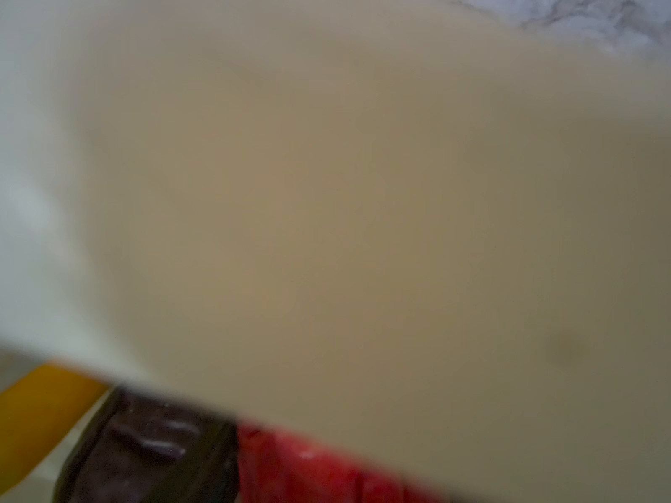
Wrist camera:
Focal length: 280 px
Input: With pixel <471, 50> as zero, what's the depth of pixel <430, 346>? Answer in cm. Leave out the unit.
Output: -2.2
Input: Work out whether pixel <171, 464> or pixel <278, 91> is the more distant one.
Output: pixel <278, 91>
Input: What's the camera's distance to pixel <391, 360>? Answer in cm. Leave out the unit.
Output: 14.1
